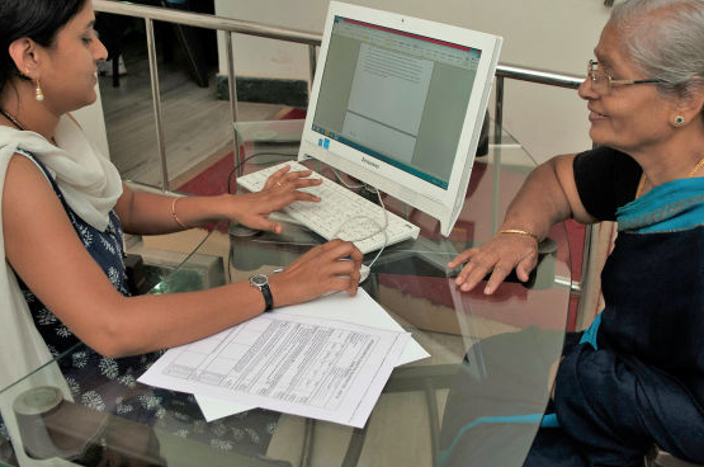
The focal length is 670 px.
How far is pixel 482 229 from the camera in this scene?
4.99 ft

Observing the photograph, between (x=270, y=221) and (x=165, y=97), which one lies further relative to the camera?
(x=165, y=97)

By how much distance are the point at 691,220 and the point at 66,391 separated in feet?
3.35

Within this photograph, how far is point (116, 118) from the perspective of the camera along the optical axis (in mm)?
4118

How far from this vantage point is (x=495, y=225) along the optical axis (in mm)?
1526

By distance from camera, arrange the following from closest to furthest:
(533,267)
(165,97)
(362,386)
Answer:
(362,386)
(533,267)
(165,97)

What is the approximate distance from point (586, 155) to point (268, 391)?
0.94 meters

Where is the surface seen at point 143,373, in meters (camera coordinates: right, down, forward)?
(-0.31, 0.21, 1.02)

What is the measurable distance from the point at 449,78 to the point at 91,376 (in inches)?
33.0

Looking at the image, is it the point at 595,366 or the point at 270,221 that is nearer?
the point at 595,366

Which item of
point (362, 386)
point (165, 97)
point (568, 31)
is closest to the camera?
point (362, 386)

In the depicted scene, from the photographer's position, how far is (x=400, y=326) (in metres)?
1.11

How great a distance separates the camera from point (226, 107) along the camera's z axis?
429 cm

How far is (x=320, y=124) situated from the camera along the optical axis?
160 cm

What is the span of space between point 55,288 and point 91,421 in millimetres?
226

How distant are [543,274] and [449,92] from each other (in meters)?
0.41

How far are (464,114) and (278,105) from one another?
3.10 m

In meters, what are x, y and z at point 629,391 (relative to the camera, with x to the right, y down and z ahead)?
(0.45, 0.25, 1.08)

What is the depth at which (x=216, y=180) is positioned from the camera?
3.29 m

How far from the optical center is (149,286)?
1.64m

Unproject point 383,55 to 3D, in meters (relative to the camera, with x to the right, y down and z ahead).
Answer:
(0.07, -0.38, 1.42)

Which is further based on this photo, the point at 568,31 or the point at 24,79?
the point at 568,31

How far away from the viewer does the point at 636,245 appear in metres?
1.19
